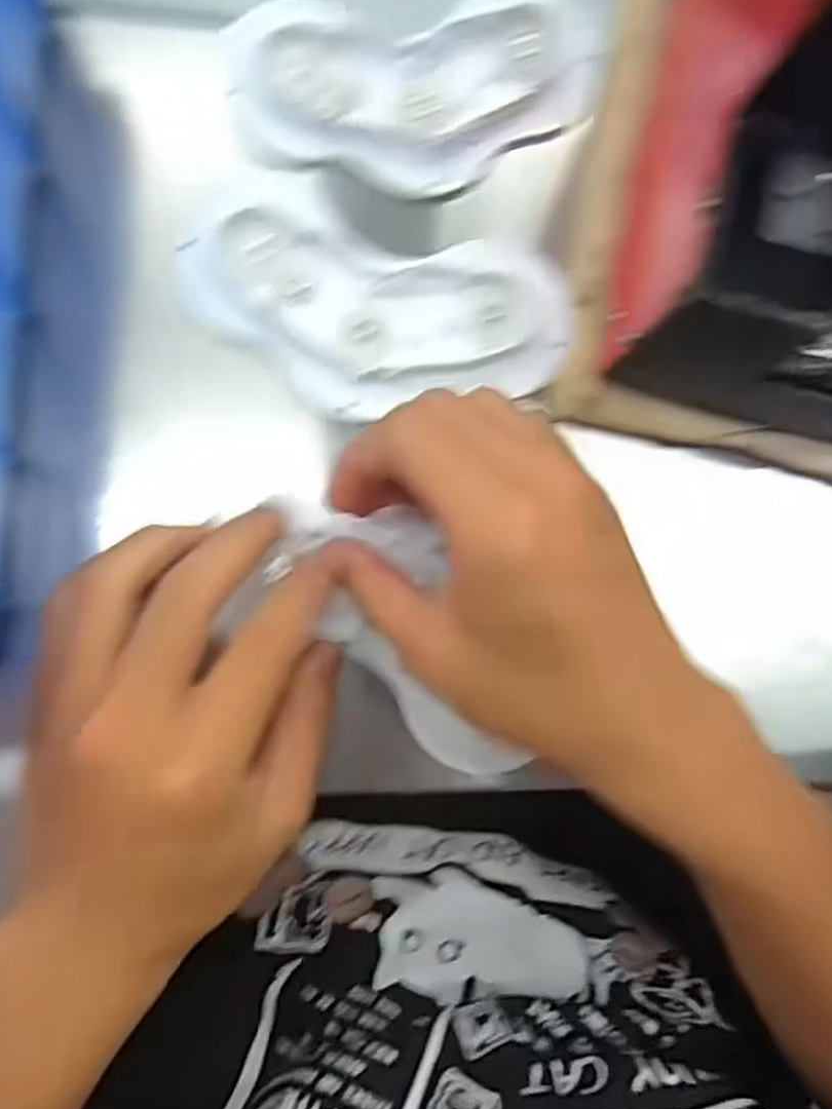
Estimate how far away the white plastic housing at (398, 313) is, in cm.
27.6
